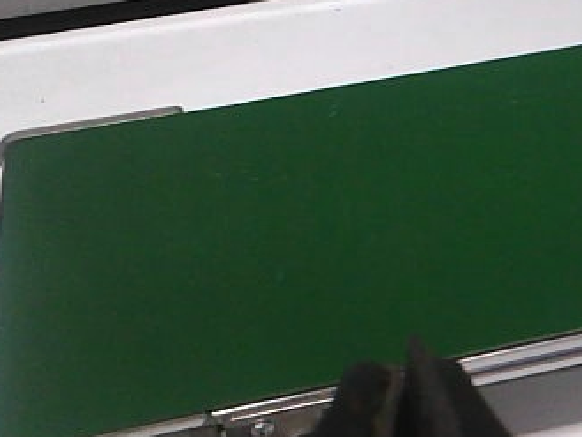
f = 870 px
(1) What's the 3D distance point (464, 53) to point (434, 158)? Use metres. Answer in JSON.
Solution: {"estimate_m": 0.166}
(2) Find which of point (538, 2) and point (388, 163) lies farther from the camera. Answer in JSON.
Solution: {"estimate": "point (538, 2)"}
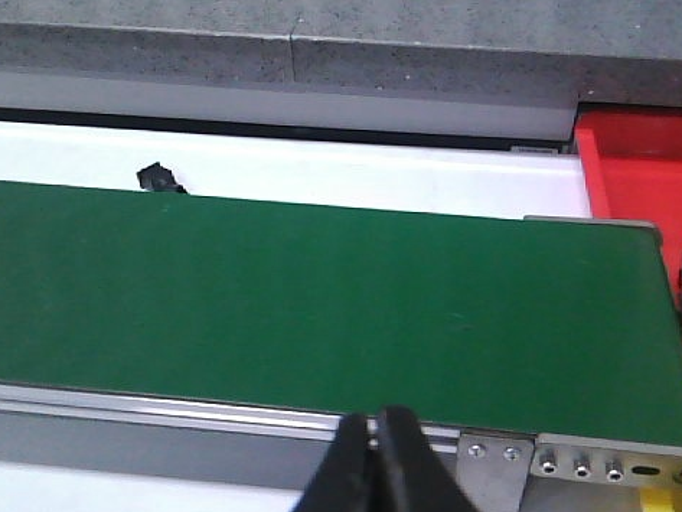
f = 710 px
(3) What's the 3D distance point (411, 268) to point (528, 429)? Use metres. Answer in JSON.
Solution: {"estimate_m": 0.113}
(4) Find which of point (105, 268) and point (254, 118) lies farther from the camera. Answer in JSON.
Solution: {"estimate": "point (254, 118)"}
